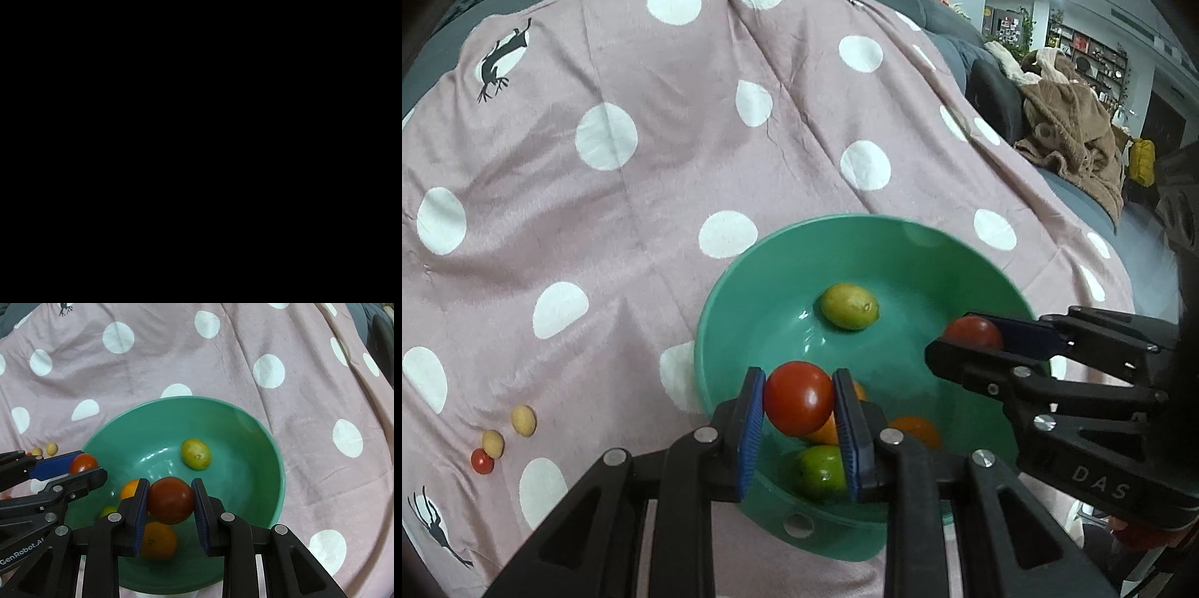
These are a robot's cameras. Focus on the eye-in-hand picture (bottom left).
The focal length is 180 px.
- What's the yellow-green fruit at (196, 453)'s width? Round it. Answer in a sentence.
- From the image, the width of the yellow-green fruit at (196, 453) is estimated at 4 centimetres.
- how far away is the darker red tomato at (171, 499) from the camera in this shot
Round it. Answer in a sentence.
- The camera sees the darker red tomato at (171, 499) at a depth of 10 centimetres.
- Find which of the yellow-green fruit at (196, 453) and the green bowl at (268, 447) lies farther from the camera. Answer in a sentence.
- Of the yellow-green fruit at (196, 453) and the green bowl at (268, 447), the one sitting further away is the yellow-green fruit.
